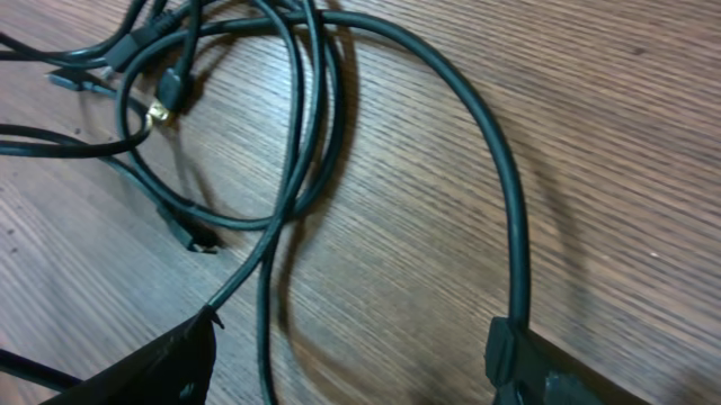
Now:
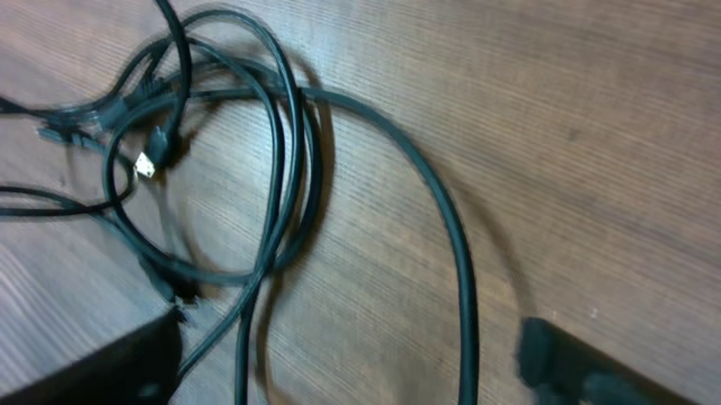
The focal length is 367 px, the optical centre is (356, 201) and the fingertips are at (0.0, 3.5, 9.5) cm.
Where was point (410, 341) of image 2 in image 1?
[442, 285]
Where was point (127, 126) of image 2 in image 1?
[138, 67]
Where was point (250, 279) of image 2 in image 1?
[270, 224]
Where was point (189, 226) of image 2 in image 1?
[205, 172]
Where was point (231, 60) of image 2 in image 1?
out of view
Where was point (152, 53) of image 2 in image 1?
out of view
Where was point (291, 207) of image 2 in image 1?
[312, 146]
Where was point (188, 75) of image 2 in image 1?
[199, 8]
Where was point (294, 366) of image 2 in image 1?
[318, 313]
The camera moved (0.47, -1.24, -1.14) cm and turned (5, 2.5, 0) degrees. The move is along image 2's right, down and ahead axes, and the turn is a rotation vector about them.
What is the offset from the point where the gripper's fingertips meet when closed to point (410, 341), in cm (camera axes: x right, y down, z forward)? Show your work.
In image 1: (442, 285)
Lens distortion: small
With the camera's turn undone = (442, 285) rotated by (-5, -2.5, 0) degrees = (427, 319)
Shift in y = 319 - 341 = -22 px
Pixels from centre = 319 - 201 = 118 px
Depth = (focal length * move down - pixels from centre * move ahead) / shift = (367 * (-1.24) - 118 * (-1.14)) / (-22) = (-455.08 - (-134.52)) / (-22) = -320.56 / (-22) = 14.6 cm
Right of the camera = (x - centre x) * depth / focal length = (410 - 356) * 14.6 / 367 = 2.1 cm
Down from the camera = (y - centre y) * depth / focal length = (341 - 201) * 14.6 / 367 = 5.6 cm
From the fingertips = (right, down, depth) - fingertips = (2.1, 5.6, 14.6) - (0.0, 3.5, 9.5) = (2.1, 2.1, 5.1) cm
Between the fingers? no
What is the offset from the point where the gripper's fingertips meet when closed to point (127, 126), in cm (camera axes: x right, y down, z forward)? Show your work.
In image 1: (138, 67)
Lens distortion: small
With the camera's turn undone = (138, 67) rotated by (-5, -2.5, 0) degrees = (122, 99)
Shift in y = 99 - 126 = -27 px
Pixels from centre = 99 - 201 = -102 px
Depth = (focal length * move down - pixels from centre * move ahead) / shift = (367 * (-1.24) - (-102) * (-1.14)) / (-27) = (-455.08 - 116.28) / (-27) = -571.36 / (-27) = 21.2 cm
Right of the camera ~ -13.4 cm
Down from the camera ~ -4.4 cm
From the fingertips = (right, down, depth) - fingertips = (-13.4, -4.4, 21.2) - (0.0, 3.5, 9.5) = (-13.4, -7.9, 11.7) cm
Between the fingers? no
